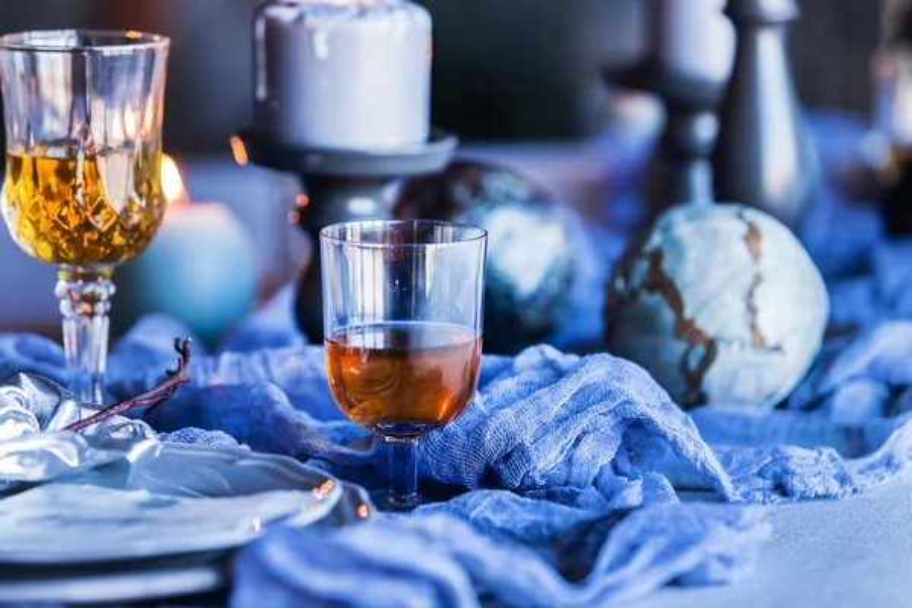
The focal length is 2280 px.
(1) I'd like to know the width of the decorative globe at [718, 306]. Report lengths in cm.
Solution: 9.7
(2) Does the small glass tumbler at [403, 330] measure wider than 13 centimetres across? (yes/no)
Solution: no
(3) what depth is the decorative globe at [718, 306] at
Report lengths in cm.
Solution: 100.5
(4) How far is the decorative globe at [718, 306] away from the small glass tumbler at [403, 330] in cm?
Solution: 19.2
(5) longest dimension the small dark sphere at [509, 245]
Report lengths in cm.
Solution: 9.5
